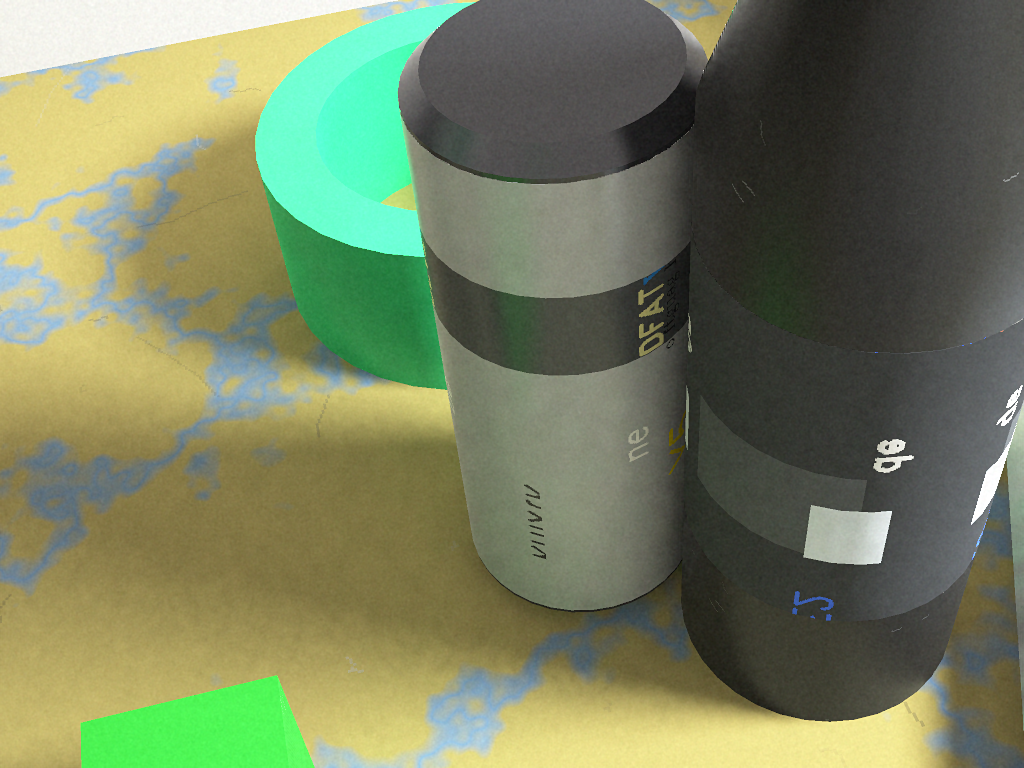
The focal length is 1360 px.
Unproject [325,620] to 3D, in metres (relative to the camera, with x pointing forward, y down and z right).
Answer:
(0.315, 0.055, -0.043)

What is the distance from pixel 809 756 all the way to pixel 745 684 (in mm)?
19

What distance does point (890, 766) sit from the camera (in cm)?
28.0

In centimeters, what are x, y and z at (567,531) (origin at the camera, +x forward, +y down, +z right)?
(28.3, 3.1, 1.2)

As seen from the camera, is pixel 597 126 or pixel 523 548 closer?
pixel 597 126

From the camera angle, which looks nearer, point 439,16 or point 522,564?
point 522,564

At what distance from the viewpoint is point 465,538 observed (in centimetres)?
32.7

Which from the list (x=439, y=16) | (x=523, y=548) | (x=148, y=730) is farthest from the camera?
(x=439, y=16)

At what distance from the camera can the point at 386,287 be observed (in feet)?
1.10

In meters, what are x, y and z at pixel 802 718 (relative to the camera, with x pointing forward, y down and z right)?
(0.289, 0.071, 0.062)

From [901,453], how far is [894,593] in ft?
0.14

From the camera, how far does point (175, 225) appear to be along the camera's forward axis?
41.3 cm

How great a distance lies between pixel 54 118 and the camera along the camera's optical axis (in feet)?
1.49

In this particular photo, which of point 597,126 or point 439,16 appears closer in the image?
point 597,126

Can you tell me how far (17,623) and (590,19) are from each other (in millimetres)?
197

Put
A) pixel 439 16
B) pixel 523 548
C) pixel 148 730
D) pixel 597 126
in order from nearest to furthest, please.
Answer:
pixel 597 126 → pixel 148 730 → pixel 523 548 → pixel 439 16

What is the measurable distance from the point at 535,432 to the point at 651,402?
0.075 feet

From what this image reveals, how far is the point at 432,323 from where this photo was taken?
0.34 m

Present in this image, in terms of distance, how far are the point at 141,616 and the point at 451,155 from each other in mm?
157

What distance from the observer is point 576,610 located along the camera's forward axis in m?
0.31

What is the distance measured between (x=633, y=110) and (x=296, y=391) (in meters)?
0.17

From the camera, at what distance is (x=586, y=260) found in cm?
22.6

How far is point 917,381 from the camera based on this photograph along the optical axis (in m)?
0.21
